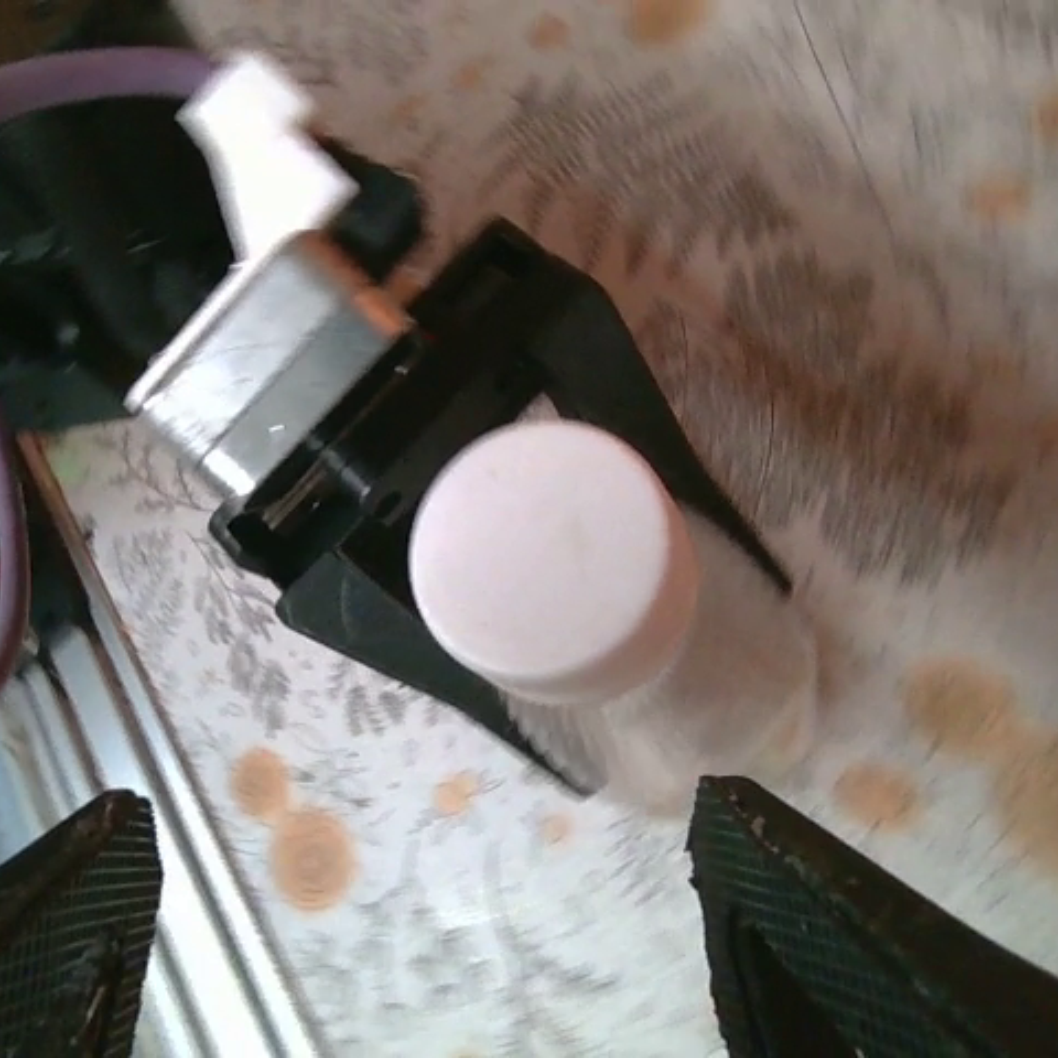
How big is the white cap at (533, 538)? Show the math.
Actual span ≈ 4.2 cm
Endpoints: (472, 444), (630, 688)
Apparent span = √((630 − 472)² + (688 − 444)²) = 291 px
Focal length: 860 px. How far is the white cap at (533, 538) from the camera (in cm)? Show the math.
Depth = focal length × actual span / apparent span = 860 × 4.2 / 291 = 12.4 cm
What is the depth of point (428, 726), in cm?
34.5
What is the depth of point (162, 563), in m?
0.425
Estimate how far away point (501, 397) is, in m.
0.198
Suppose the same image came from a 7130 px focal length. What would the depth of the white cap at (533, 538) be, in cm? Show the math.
Depth = focal length × actual span / apparent span = 7130 × 4.2 / 291 = 102.9 cm
